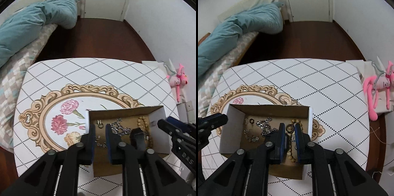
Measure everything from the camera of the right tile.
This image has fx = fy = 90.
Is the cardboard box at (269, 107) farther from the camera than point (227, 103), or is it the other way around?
point (227, 103)
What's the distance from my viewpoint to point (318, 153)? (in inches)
around 2.5 inches
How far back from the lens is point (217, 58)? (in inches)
around 13.6 inches
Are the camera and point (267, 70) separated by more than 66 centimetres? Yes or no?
no
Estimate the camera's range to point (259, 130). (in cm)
around 20.9 centimetres
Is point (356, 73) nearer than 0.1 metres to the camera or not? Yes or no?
no
